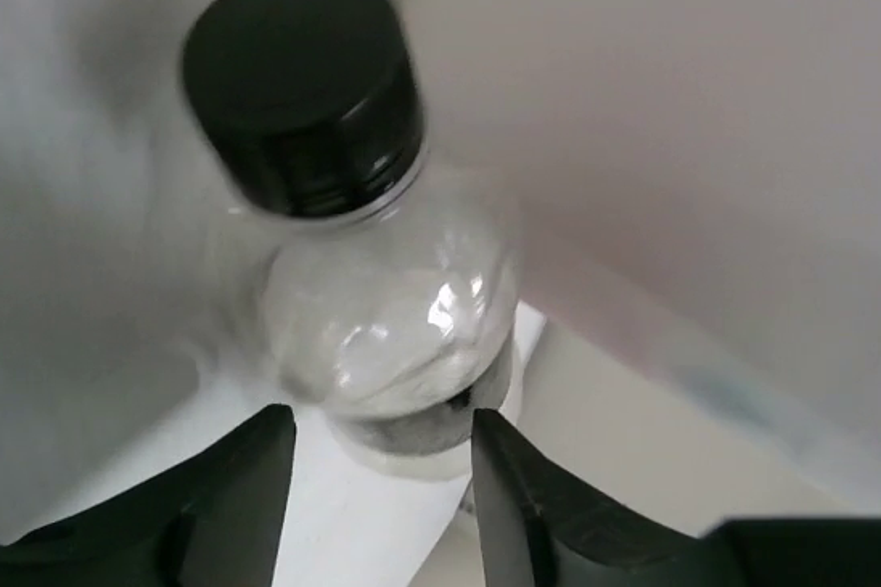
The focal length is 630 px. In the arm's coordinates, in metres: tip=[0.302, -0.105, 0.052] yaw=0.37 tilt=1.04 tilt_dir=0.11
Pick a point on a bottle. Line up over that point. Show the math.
Bottle: pixel (385, 303)
Where the gripper would land: (380, 419)
Error right in the picture: about 0.005 m
Error up in the picture: about 0.046 m
Picture right, in the arm's axes = (cos(yaw), sin(yaw)) = (cos(0.37), sin(0.37)) = (0.932, 0.362)
Picture up, in the arm's axes = (-sin(yaw), cos(yaw)) = (-0.362, 0.932)
Move = error right * picture right + error up * picture up = 0.005 * (0.932, 0.362) + 0.046 * (-0.362, 0.932) = (-0.012, 0.045) m
Target = tip + move = (0.302, -0.105) + (-0.012, 0.045) = (0.290, -0.060) m
Distance to move = sqrt((-0.012)^2 + 0.045^2) = 0.047 m
Lined up to begin with (within 0.02 m)? 0.047 >= 0.02, so no
